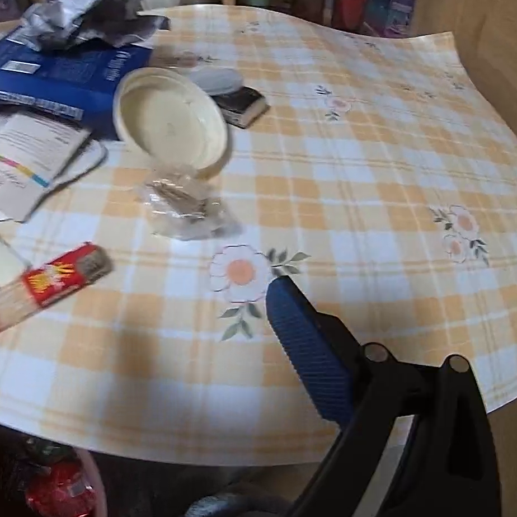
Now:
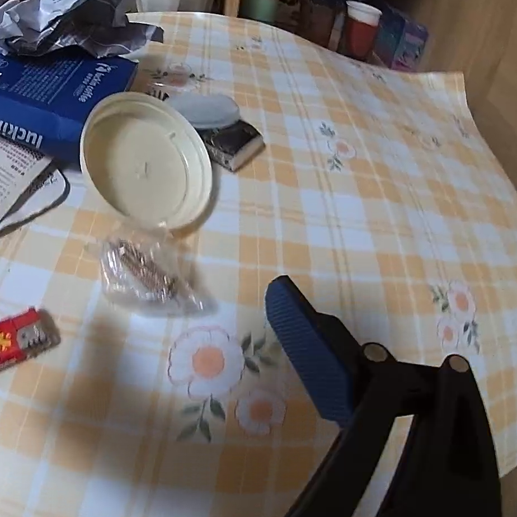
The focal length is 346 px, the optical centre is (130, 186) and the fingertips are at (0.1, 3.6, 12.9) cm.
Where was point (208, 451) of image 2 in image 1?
[250, 347]
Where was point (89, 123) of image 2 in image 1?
[118, 95]
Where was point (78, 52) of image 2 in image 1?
[99, 44]
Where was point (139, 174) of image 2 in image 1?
[165, 132]
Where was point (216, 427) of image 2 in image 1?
[255, 326]
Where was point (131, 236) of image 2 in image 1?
[165, 179]
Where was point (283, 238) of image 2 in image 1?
[293, 175]
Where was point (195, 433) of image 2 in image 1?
[237, 332]
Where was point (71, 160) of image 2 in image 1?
[106, 131]
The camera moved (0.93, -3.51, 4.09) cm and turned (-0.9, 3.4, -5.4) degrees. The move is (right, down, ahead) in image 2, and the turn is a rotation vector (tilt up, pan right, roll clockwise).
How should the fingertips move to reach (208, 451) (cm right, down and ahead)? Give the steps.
Match in image 1: (250, 347)
Lens distortion: too large to triangulate
Depth ≈ 12.0 cm
Right of the camera ≈ 3.6 cm
Down from the camera ≈ 12.1 cm
Offset = (right, down, depth) - fingertips = (3.6, 12.1, 12.0) - (0.1, 3.6, 12.9) = (3.5, 8.5, -0.9) cm
Between the fingers? no
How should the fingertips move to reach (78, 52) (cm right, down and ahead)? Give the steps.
Match in image 1: (99, 44)
Lens distortion: too large to triangulate
Depth ≈ 28.2 cm
Right of the camera ≈ -4.5 cm
Down from the camera ≈ -11.6 cm
Offset = (right, down, depth) - fingertips = (-4.5, -11.6, 28.2) - (0.1, 3.6, 12.9) = (-4.6, -15.2, 15.3) cm
Between the fingers? no
